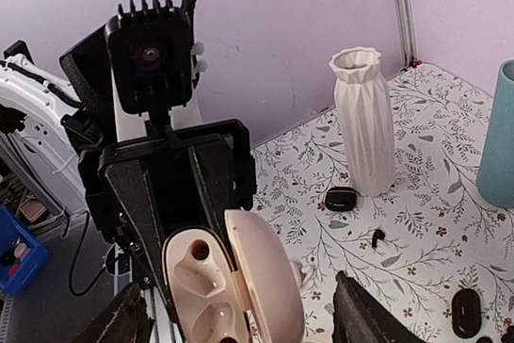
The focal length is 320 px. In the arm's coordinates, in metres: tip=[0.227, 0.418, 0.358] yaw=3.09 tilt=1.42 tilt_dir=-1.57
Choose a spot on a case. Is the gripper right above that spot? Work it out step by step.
Case: at (211, 309)
Where the gripper would land: (241, 298)
Offset right in the picture ≈ -0.011 m
Offset up in the picture ≈ -0.003 m
Picture right, in the arm's axes = (cos(yaw), sin(yaw)) = (cos(3.09), sin(3.09)) = (-0.999, 0.052)
Picture up, in the arm's axes = (-sin(yaw), cos(yaw)) = (-0.052, -0.999)
Move = offset right × picture right + offset up × picture up = -0.011 × (-0.999, 0.052) + (-0.003) × (-0.052, -0.999) = (0.011, 0.002) m
Target = tip + move = (0.227, 0.418) + (0.011, 0.002) = (0.238, 0.420) m
Distance to move = √(0.011² + 0.002²) = 0.011 m
Lined up (within 0.02 m)? 0.011 < 0.02, so yes
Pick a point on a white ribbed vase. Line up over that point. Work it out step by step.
White ribbed vase: at (363, 121)
Where the gripper would land: (241, 298)
Offset right in the picture ≈ 0.118 m
Offset up in the picture ≈ 0.298 m
Picture right, in the arm's axes = (cos(yaw), sin(yaw)) = (cos(3.09), sin(3.09)) = (-0.999, 0.052)
Picture up, in the arm's axes = (-sin(yaw), cos(yaw)) = (-0.052, -0.999)
Move = offset right × picture right + offset up × picture up = 0.118 × (-0.999, 0.052) + 0.298 × (-0.052, -0.999) = (-0.133, -0.292) m
Target = tip + move = (0.227, 0.418) + (-0.133, -0.292) = (0.094, 0.126) m
Distance to move = √((-0.133)² + (-0.292)²) = 0.321 m
Lined up to begin with (within 0.02 m)? 0.321 ≥ 0.02, so no
